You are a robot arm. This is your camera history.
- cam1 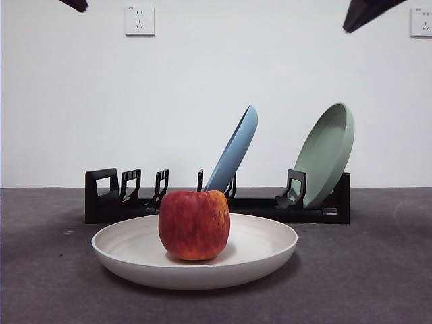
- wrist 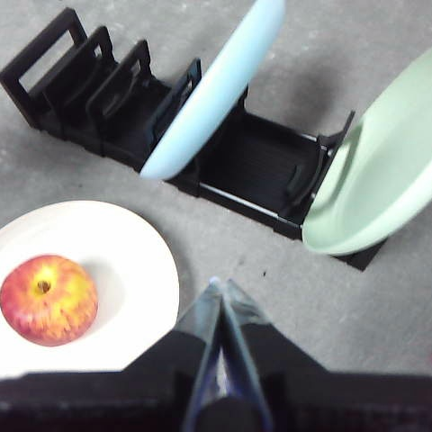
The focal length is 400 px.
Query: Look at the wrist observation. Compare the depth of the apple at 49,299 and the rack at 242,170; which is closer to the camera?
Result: The apple
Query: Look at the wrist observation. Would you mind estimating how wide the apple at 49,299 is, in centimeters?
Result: 7.4 cm
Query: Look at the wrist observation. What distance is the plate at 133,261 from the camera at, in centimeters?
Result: 38.0 cm
